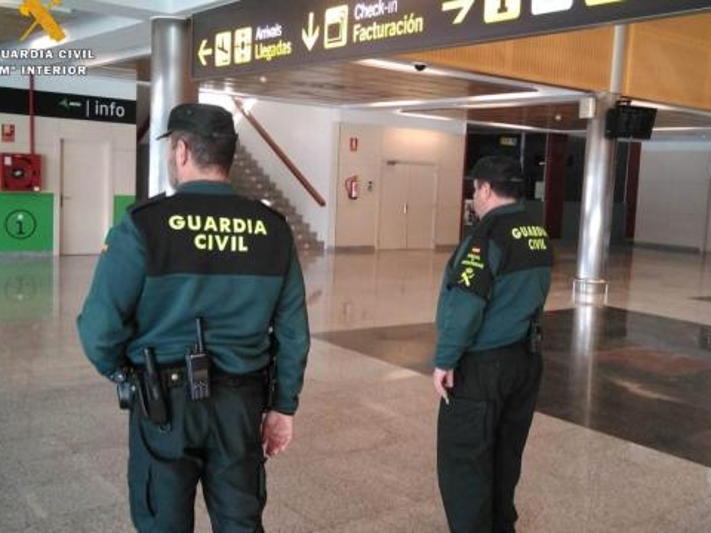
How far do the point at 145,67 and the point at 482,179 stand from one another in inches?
387

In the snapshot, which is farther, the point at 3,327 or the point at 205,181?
the point at 3,327

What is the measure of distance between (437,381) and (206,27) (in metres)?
5.32

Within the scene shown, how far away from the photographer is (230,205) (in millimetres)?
2242

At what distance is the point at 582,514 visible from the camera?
375cm

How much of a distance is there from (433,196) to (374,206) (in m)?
1.65

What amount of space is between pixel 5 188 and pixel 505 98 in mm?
7888

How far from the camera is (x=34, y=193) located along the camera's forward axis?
1307 centimetres

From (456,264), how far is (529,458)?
198cm

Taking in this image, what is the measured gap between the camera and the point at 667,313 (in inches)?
394

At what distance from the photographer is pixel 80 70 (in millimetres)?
12301

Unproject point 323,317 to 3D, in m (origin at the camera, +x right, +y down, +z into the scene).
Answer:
(-0.35, 0.56, 8.81)

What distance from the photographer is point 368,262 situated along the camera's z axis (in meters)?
14.6

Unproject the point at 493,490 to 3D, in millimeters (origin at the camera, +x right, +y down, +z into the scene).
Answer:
(561, 909, 3225)

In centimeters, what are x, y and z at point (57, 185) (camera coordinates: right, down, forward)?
(-484, -131, 1329)

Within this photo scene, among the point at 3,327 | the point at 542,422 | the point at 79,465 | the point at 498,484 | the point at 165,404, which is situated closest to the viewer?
the point at 165,404

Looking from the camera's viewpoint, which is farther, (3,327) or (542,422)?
(3,327)

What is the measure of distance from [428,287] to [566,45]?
3.85 m

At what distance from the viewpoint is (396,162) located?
17.1 metres

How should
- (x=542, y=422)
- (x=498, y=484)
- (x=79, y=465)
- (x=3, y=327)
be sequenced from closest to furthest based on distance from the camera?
1. (x=498, y=484)
2. (x=79, y=465)
3. (x=542, y=422)
4. (x=3, y=327)

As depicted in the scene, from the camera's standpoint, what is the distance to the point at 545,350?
7453 mm

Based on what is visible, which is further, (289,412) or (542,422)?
(542,422)

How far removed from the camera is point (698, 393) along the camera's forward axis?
611 centimetres
